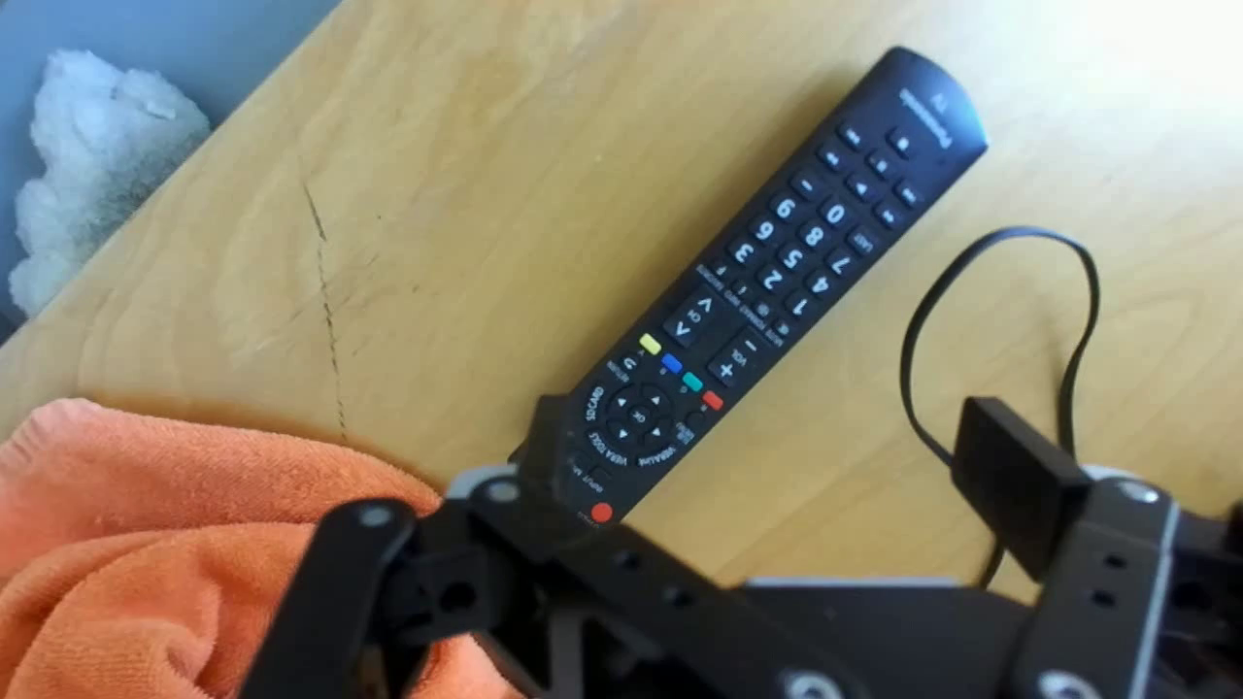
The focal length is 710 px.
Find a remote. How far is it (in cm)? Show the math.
Position in the image: (747, 281)
Endpoints: (708, 245), (804, 335)
Apparent size = sqrt((804 - 708)^2 + (335 - 245)^2) = 132 px
Real size ≈ 4.9 cm
Distance from the camera = focal length * real size / apparent size = 710 * 4.9 / 132 = 26.4 cm
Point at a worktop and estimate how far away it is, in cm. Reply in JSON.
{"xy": [486, 194], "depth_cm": 27.3}
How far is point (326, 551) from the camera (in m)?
0.099
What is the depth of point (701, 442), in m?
0.303
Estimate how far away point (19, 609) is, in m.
0.250
